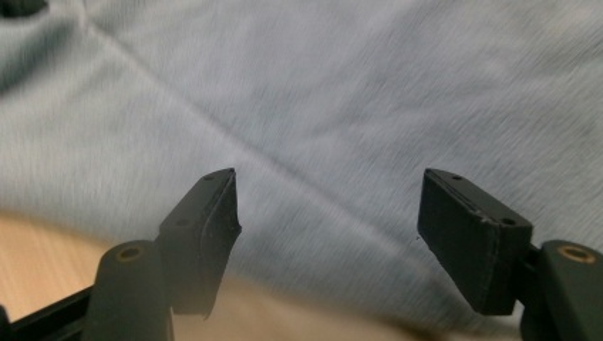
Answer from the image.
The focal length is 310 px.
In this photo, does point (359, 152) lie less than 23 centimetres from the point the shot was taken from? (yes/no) Yes
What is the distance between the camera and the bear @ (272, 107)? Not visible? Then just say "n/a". n/a
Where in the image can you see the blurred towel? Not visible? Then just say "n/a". (320, 107)
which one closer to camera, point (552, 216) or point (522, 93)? Point (552, 216)
